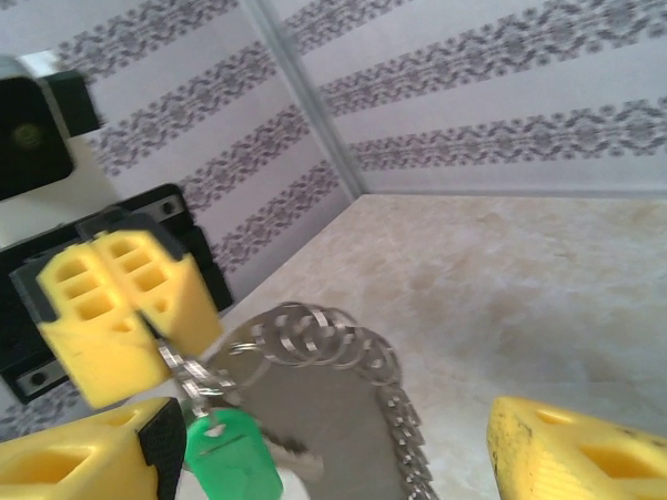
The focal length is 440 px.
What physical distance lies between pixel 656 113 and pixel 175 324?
1.837 feet

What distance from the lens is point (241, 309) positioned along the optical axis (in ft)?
2.615

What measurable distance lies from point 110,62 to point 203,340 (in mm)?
731

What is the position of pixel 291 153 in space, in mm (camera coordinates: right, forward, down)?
(-88, 911, -201)

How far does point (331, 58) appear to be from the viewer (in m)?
0.803

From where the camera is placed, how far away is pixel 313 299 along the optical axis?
70.0cm

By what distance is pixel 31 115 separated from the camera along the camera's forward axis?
153 millimetres

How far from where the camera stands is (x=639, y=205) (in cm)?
50.3

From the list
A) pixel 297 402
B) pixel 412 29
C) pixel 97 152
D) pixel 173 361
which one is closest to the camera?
pixel 173 361

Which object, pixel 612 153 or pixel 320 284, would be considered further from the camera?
pixel 320 284

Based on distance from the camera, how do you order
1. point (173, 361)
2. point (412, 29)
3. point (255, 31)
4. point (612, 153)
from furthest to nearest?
point (255, 31) > point (412, 29) > point (612, 153) > point (173, 361)

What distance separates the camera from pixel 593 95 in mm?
516

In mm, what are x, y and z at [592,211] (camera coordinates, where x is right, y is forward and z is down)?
(319, 536, -48)

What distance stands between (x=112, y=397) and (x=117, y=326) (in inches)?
0.95

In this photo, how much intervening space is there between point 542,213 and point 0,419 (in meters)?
0.866

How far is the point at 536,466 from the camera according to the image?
7.3cm

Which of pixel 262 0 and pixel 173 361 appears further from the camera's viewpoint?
pixel 262 0

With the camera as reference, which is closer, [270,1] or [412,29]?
[412,29]

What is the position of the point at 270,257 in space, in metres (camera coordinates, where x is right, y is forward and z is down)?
(-0.131, 0.906, 0.016)

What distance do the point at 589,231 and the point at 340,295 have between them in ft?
1.130

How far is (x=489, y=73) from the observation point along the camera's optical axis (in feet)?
1.955

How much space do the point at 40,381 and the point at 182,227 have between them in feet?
0.296

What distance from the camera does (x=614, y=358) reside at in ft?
1.210
